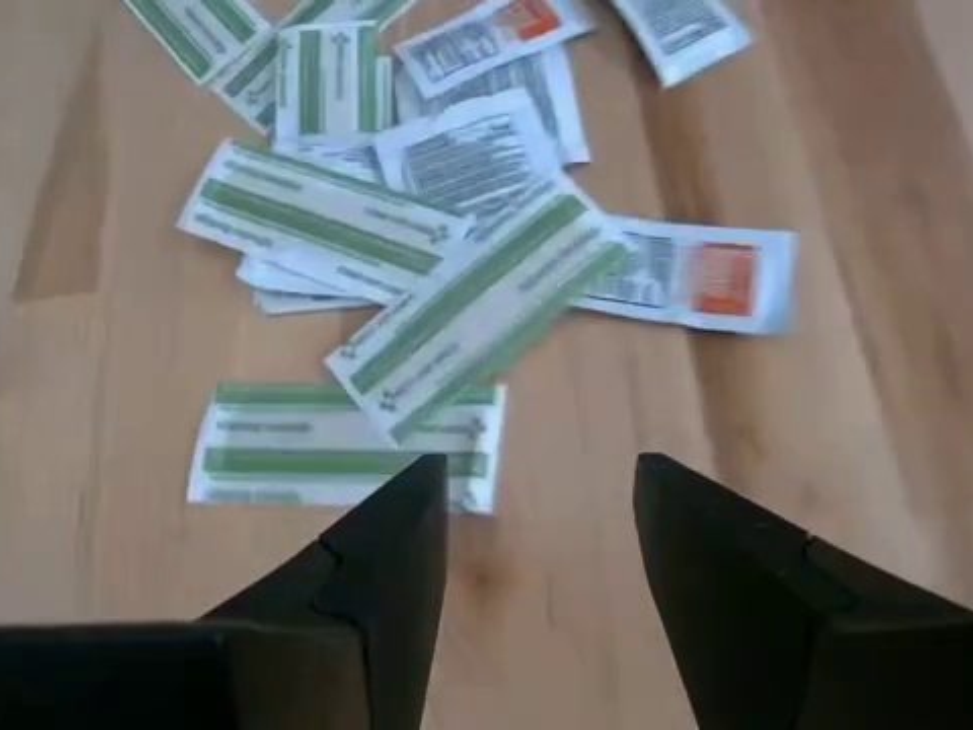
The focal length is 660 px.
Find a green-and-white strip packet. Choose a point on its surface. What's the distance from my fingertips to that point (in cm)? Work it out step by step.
Where the fingertips would meet: at (551, 477), depth ~ 10.9 cm
Green-and-white strip packet: at (457, 331), depth ~ 18.7 cm
Forward = object depth - fingertip depth = 18.7 - 10.9 = 7.8 cm
Right of the fingertips ~ -1.9 cm
Down from the fingertips ~ -2.8 cm
Straight-line distance = sqrt(forward**2 + right**2 + down**2) = sqrt(7.8**2 + (-1.9)**2 + (-2.8)**2) = 8.5 cm
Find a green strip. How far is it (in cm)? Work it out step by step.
Position in the image: (564, 209)
Opposite edges: (353, 384), (576, 198)
Size in pixels = sqrt((576 - 353)**2 + (384 - 198)**2) = 290 px
Real size ~ 8.5 cm
Distance from the camera = focal length * real size / size in pixels = 660 * 8.5 / 290 = 19.3 cm
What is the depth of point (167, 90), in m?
0.235
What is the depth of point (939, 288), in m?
0.173
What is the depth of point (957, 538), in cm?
15.5
